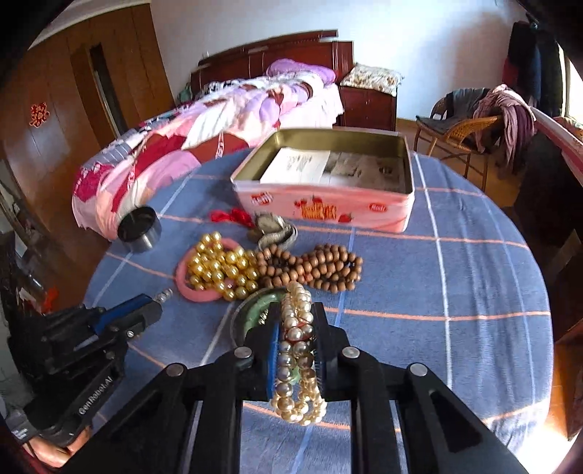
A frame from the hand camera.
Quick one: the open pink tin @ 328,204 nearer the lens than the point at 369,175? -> Yes.
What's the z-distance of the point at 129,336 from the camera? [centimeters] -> ~11.9 centimeters.
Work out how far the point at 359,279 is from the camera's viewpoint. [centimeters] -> ~18.0 centimeters.
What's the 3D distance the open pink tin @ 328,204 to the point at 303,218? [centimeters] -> ~3.7 centimeters.
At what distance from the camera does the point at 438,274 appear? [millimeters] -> ~174 millimeters.
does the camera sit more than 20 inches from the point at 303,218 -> No.
